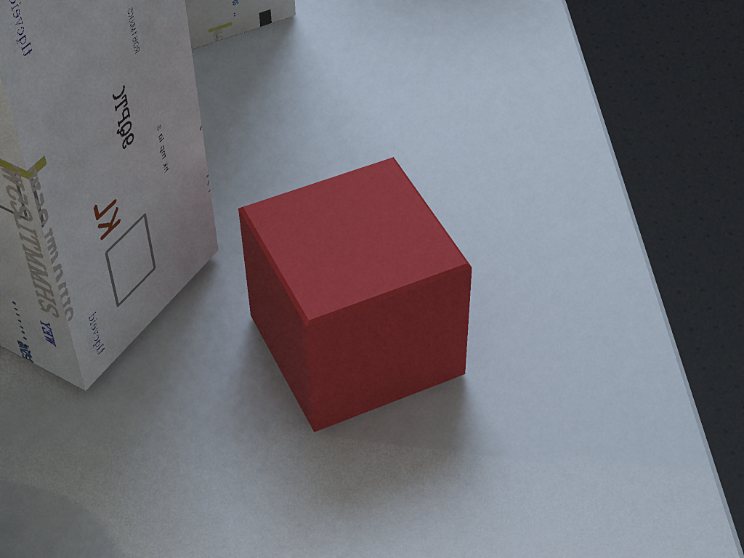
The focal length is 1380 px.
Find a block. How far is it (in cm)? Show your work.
Location: (356, 291)
Edges: (319, 181), (402, 397)
Apparent size = √((402 - 319)² + (397 - 181)²) = 231 px
Real size ≈ 6.5 cm
Distance from the camera = focal length × real size / apparent size = 1380 × 6.5 / 231 = 38.8 cm
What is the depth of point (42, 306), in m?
0.372
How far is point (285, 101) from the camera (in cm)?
48.1
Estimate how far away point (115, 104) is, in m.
0.350
